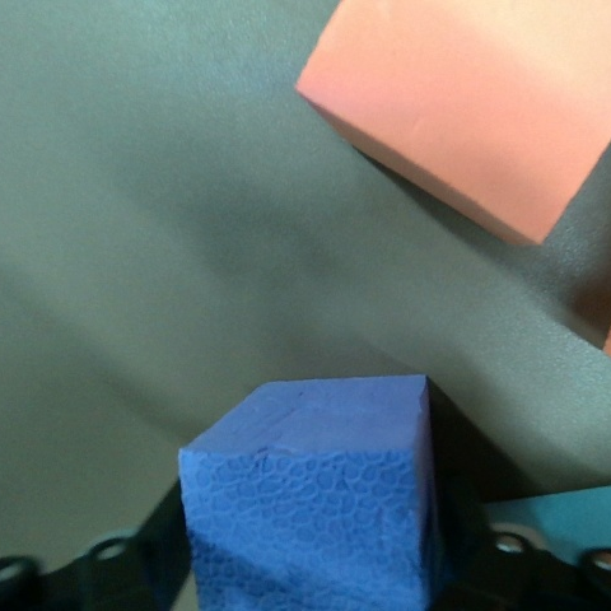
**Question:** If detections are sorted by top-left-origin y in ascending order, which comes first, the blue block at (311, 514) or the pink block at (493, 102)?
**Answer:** The pink block

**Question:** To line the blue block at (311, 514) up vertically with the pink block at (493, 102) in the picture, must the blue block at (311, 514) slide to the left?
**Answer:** No

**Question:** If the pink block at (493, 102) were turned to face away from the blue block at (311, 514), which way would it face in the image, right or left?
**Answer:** Right

